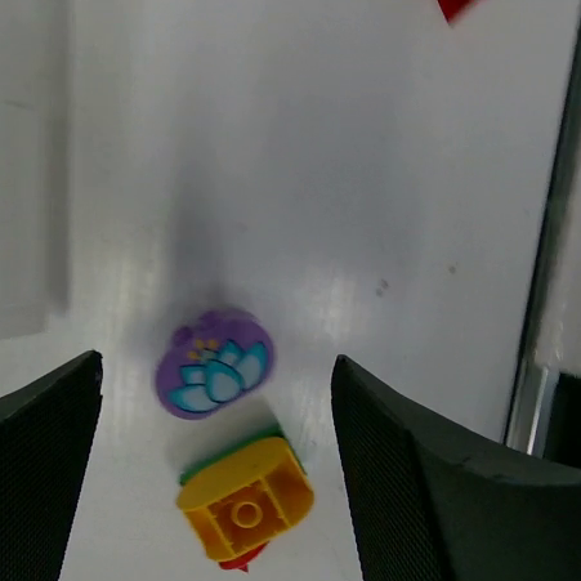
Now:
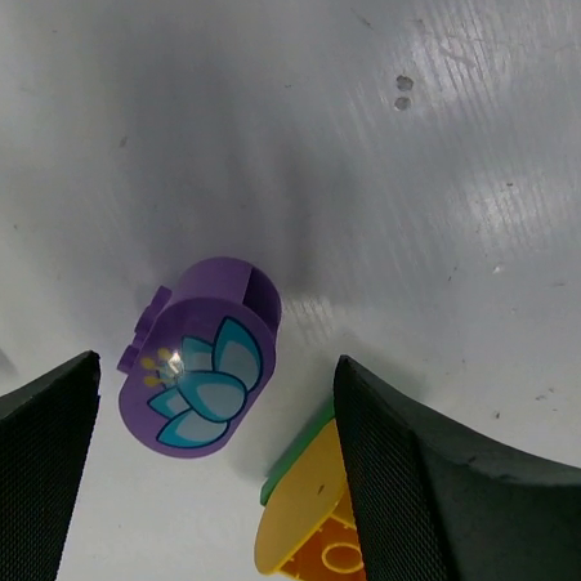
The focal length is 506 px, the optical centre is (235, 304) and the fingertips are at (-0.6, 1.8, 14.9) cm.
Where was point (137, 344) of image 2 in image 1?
[193, 328]
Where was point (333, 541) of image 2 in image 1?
[247, 499]
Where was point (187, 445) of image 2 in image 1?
[182, 407]
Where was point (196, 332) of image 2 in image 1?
[238, 340]
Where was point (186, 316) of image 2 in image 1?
[237, 328]
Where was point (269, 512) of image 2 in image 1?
[194, 483]
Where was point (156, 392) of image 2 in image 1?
[190, 363]
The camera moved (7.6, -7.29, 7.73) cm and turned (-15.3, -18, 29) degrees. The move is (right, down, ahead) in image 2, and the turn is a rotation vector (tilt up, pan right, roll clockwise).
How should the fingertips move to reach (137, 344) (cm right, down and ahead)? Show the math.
Match in image 1: (193, 328)
Lens distortion: small
Without the rotation = (193, 328) rotated by (15.3, 18, -29) degrees = (332, 172)
Shift in x = 332 − 137 = 195 px
Pixels from centre = 332 − 235 = 97 px
Depth = (focal length × move right − pixels from centre × move ahead) / shift = (506 × 7.6 − 97 × 7.73) / 195 = (3845.6 − 749.81) / 195 = 3095.79 / 195 = 15.9 cm
Right of the camera = (x − centre x) × depth / focal length = (137 − 235) × 15.9 / 506 = -3.1 cm
Down from the camera = (y − centre y) × depth / focal length = (344 − 304) × 15.9 / 506 = 1.3 cm
From the fingertips = (right, down, depth) − fingertips = (-3.1, 1.3, 15.9) − (-0.6, 1.8, 14.9) = (-2.5, -0.5, 1.0) cm
Would the fingertips close on that exact spot? maybe
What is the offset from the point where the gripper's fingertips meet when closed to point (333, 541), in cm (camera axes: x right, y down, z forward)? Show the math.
Match in image 1: (247, 499)
Lens distortion: small
Without the rotation = (247, 499) rotated by (15.3, 18, -29) degrees = (465, 298)
Shift in y = 298 − 541 = -243 px
Pixels from centre = 298 − 304 = -6 px
Depth = (focal length × move down − pixels from centre × move ahead) / shift = (506 × (-7.29) − (-6) × 7.73) / (-243) = (-3688.74 − (-46.38)) / (-243) = -3642.36 / (-243) = 15.0 cm
Right of the camera = (x − centre x) × depth / focal length = (333 − 235) × 15.0 / 506 = 2.9 cm
Down from the camera = (y − centre y) × depth / focal length = (541 − 304) × 15.0 / 506 = 7.0 cm
From the fingertips = (right, down, depth) − fingertips = (2.9, 7.0, 15.0) − (-0.6, 1.8, 14.9) = (3.5, 5.2, 0.1) cm
Would the fingertips close on that exact spot? no
